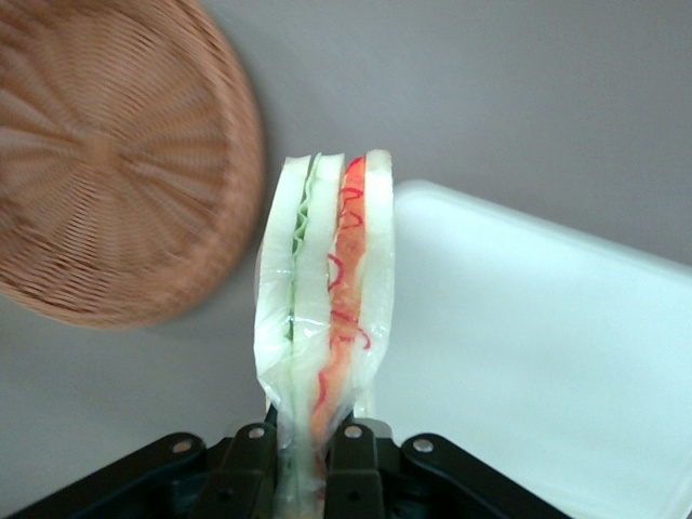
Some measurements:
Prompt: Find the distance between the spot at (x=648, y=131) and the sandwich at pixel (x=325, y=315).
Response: ~13.4 inches

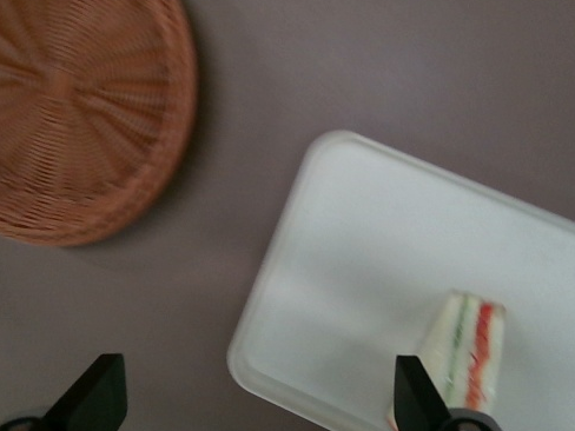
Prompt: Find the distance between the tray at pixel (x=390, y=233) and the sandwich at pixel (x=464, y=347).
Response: ~4.7 inches

